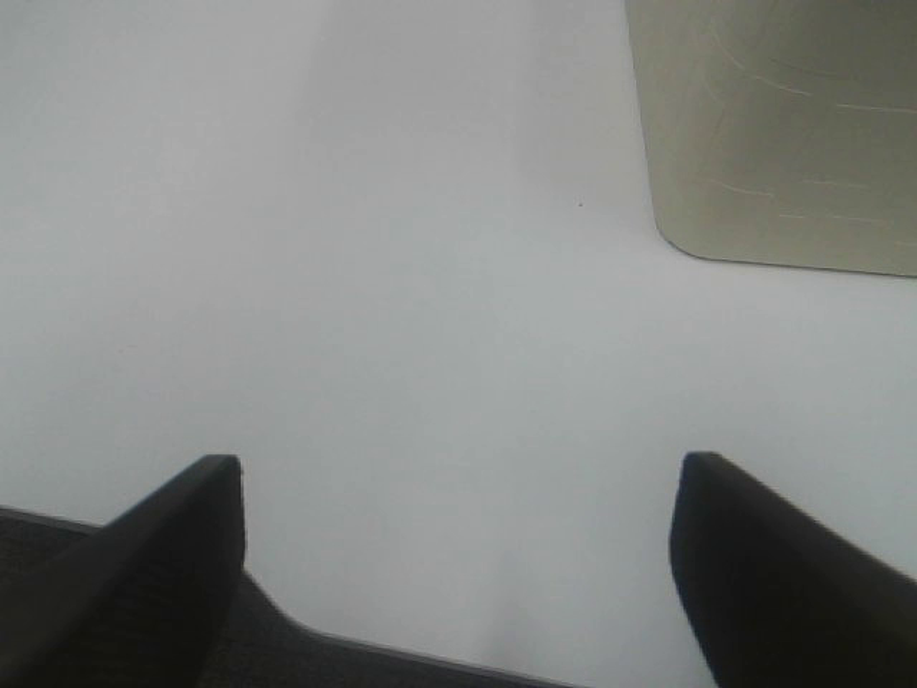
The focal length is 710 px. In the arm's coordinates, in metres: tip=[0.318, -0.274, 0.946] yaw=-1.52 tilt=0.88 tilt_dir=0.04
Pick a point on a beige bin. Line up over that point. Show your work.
Beige bin: pixel (778, 103)
Spot straight below the gripper: (438, 639)
Gap right in the image ~ 0.149 m
Gap up in the image ~ 0.212 m
Image right, in the arm's axes = (cos(yaw), sin(yaw)) = (cos(-1.52), sin(-1.52)) = (0.051, -0.999)
Image up, in the arm's axes = (-sin(yaw), cos(yaw)) = (0.999, 0.051)
Move = gap right * image right + gap up * image up = 0.149 * (0.051, -0.999) + 0.212 * (0.999, 0.051) = (0.219, -0.138) m
New position = tip + move = (0.318, -0.274) + (0.219, -0.138) = (0.537, -0.412) m
Length of the move = sqrt(0.219**2 + (-0.138)**2) = 0.259 m
Lined up before the move (within 0.02 m)? 0.259 >= 0.02, so no
